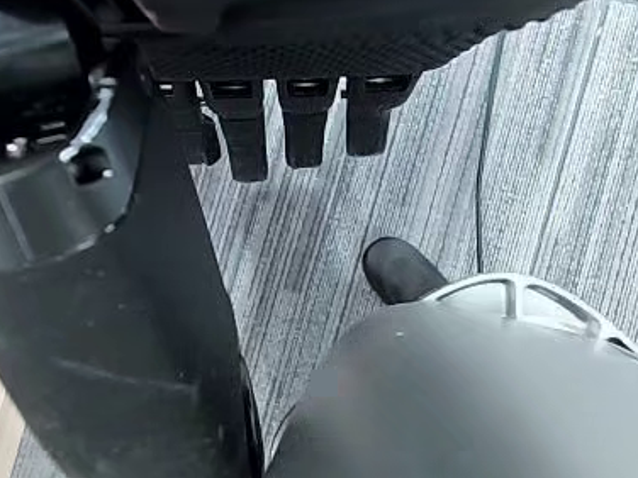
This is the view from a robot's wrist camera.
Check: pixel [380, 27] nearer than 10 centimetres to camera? yes
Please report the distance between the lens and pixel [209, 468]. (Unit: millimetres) 79 millimetres
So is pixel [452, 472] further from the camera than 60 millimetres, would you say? yes
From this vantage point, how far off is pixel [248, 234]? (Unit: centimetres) 61.2 centimetres
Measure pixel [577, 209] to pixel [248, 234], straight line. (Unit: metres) 0.366 metres
